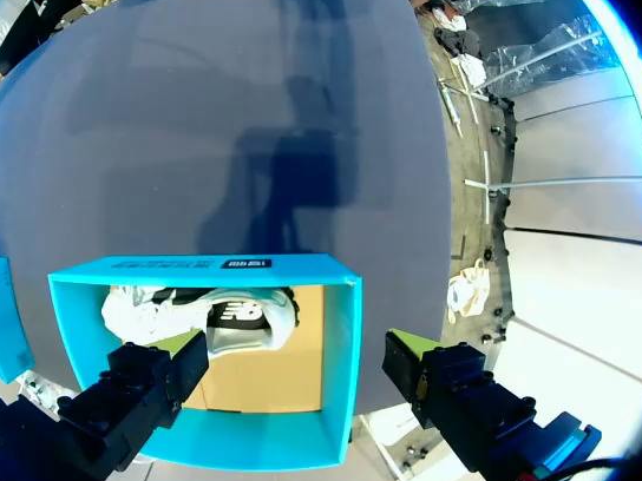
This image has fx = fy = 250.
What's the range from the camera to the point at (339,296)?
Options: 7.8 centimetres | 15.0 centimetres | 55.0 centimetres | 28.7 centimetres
28.7 centimetres
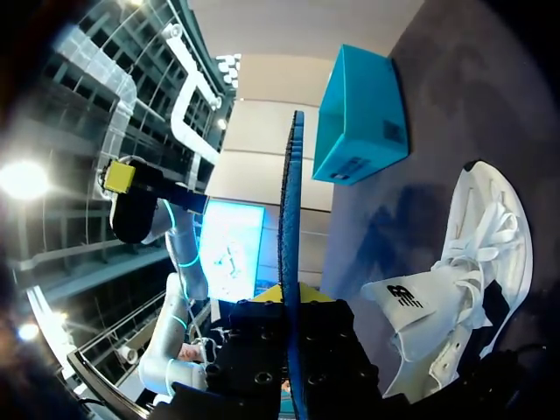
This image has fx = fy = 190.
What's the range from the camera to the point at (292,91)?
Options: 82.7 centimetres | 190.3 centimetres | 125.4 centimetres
190.3 centimetres
